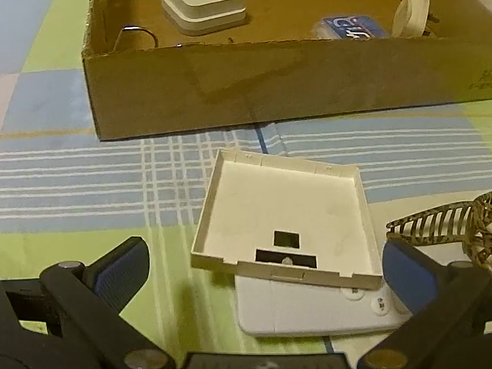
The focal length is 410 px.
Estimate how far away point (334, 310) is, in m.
0.167
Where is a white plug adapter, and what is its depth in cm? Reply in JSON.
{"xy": [204, 9], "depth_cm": 32.4}
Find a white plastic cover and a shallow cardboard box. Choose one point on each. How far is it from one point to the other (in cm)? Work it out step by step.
White plastic cover: pixel (284, 217), depth ≈ 20.7 cm
Shallow cardboard box: pixel (295, 91), depth ≈ 25.8 cm
Difference across the image ≈ 7.1 cm
Depth difference = 25.8 - 20.7 = 5.1 cm
Straight-line distance = √(difference across the image² + depth difference²) = √(7.1² + 5.1²) = 8.7 cm
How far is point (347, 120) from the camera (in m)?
0.286
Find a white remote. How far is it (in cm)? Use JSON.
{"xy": [311, 311], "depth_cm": 16.5}
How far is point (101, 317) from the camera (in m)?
0.071
